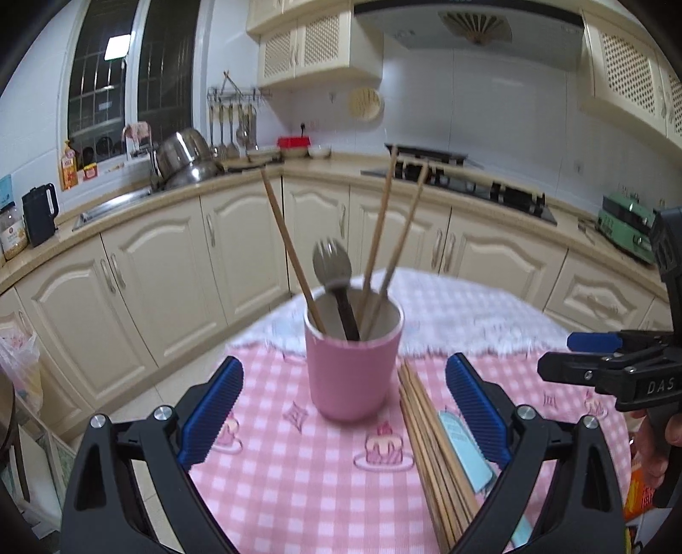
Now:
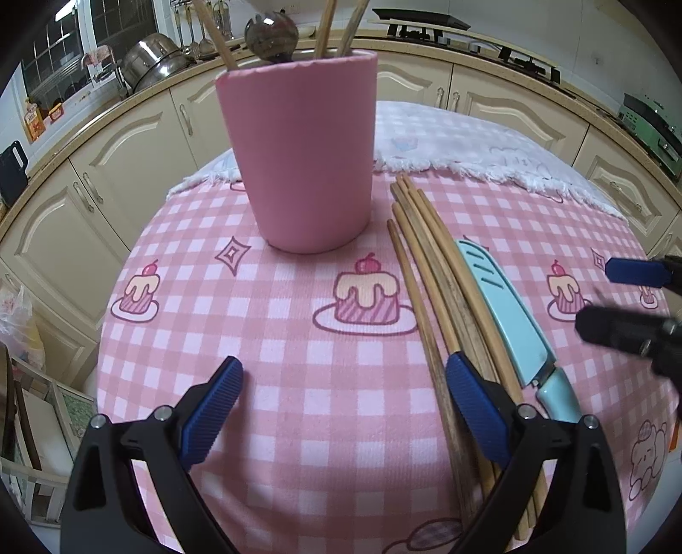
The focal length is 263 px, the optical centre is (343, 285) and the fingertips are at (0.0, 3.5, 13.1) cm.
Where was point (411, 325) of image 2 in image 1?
[409, 464]
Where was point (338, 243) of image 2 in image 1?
[366, 415]
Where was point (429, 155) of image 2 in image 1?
[428, 339]
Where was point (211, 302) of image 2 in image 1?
[285, 447]
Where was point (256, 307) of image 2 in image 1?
[318, 453]
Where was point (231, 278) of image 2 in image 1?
[298, 433]
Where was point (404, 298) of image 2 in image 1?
[406, 449]
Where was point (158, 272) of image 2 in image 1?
[235, 417]
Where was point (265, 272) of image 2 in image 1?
[321, 431]
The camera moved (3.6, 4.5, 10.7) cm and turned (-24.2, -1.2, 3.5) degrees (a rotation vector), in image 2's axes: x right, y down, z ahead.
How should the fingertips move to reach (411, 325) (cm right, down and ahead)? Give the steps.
Same point in image 1: (409, 464)
Lens distortion: too large to triangulate
Estimated depth ≈ 13.0 cm
Right of the camera ≈ 3.5 cm
Down from the camera ≈ 2.1 cm
Offset = (right, down, depth) - fingertips = (3.5, 2.1, 13.0) - (0.0, 3.5, 13.1) = (3.5, -1.4, -0.1) cm
Would closing now pinch that exact spot? maybe
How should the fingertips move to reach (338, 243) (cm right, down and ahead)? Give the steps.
Same point in image 1: (366, 415)
Lens distortion: too large to triangulate
Estimated depth ≈ 15.7 cm
Right of the camera = (x - centre x) * depth / focal length = (338 - 343) * 15.7 / 263 = -0.3 cm
Down from the camera = (y - centre y) * depth / focal length = (243 - 285) * 15.7 / 263 = -2.5 cm
Offset = (right, down, depth) - fingertips = (-0.3, -2.5, 15.7) - (0.0, 3.5, 13.1) = (-0.3, -6.0, 2.6) cm
Would closing now pinch that exact spot? no
